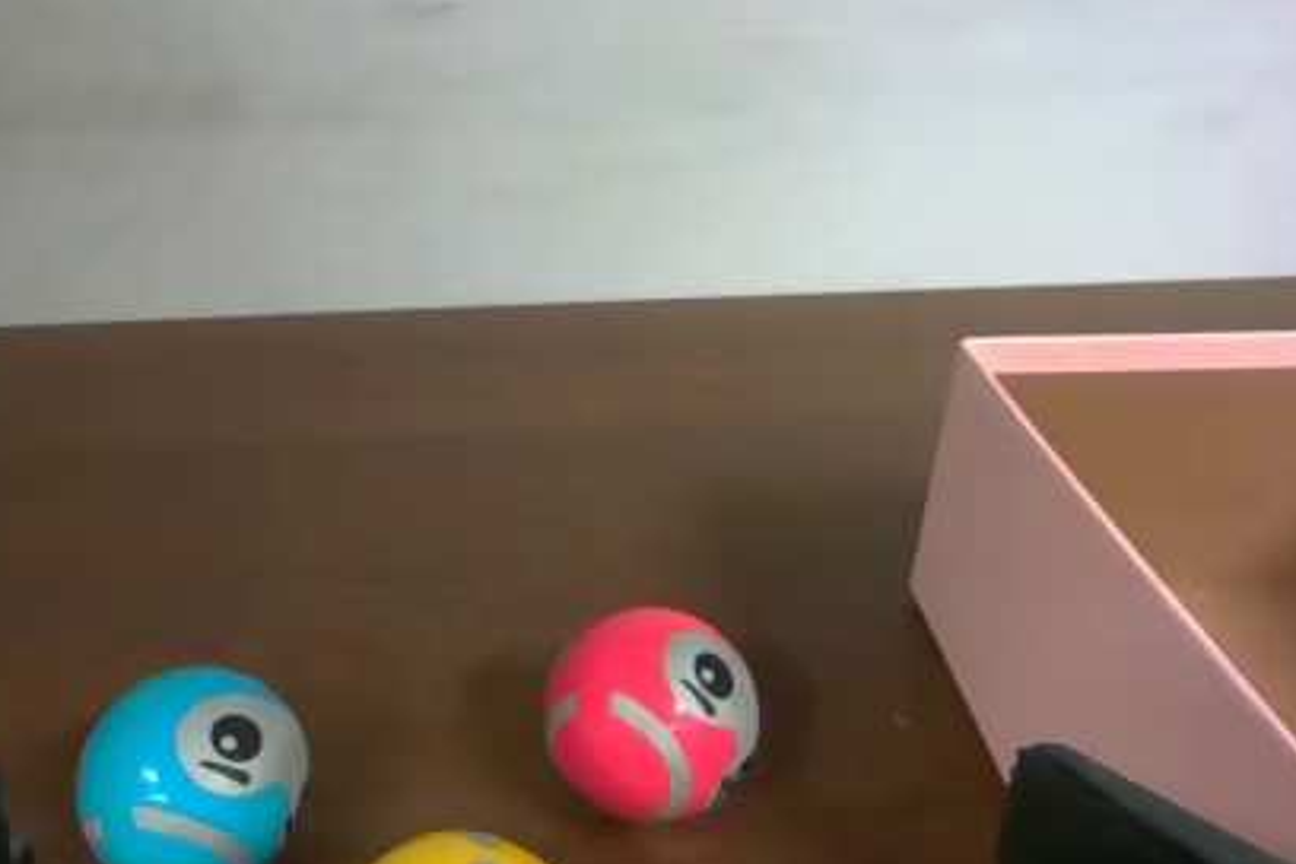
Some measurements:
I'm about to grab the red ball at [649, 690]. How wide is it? 5.6 cm
